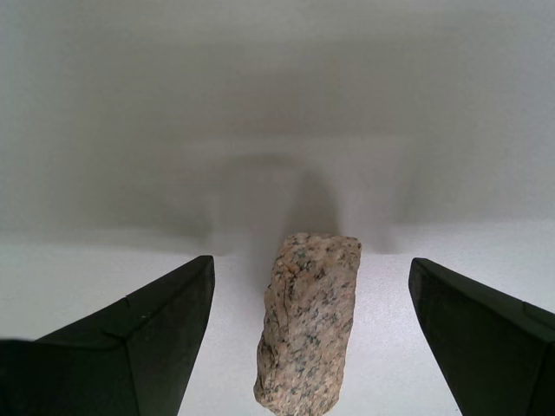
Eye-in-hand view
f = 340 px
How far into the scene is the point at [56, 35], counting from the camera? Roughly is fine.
Estimated at 0.10 m.
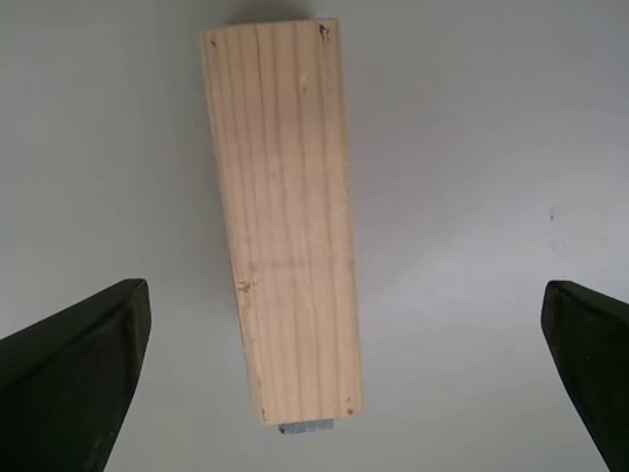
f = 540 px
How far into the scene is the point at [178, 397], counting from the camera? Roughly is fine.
Estimated at 0.24 m.
